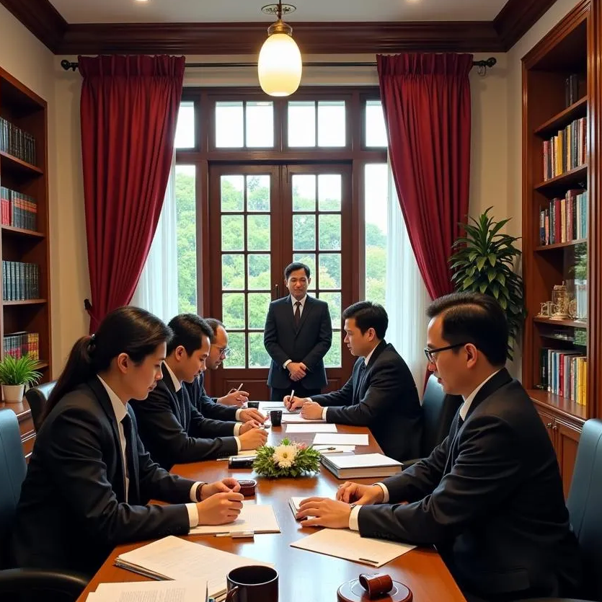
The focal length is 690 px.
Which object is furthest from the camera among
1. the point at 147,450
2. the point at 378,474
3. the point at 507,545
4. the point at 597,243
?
the point at 597,243

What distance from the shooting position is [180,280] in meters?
5.27

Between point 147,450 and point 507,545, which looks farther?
point 147,450

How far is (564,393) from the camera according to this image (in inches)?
164

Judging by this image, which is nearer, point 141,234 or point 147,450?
point 147,450

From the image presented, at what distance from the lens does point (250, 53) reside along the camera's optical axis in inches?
200

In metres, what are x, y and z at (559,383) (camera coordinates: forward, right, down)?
(4.25, 1.59, 0.51)

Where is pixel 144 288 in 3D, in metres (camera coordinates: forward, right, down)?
(5.03, -1.15, -0.09)

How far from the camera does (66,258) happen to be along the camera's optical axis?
5.11 meters

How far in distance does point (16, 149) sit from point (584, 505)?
12.9 ft

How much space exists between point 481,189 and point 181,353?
325 cm

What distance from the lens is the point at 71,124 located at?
5112 mm

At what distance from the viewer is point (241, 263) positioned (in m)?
5.34

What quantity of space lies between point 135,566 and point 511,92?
15.0ft

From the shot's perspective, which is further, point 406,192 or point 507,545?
point 406,192

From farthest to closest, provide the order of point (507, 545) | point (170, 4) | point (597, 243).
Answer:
point (170, 4), point (597, 243), point (507, 545)

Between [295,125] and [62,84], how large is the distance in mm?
1767

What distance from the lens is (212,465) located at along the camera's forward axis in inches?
95.3

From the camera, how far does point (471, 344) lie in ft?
6.00

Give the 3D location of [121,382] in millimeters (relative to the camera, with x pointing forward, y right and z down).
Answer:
(1865, -493, 224)

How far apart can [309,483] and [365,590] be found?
830 millimetres

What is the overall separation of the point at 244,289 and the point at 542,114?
2.45 meters

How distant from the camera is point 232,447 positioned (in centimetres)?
254
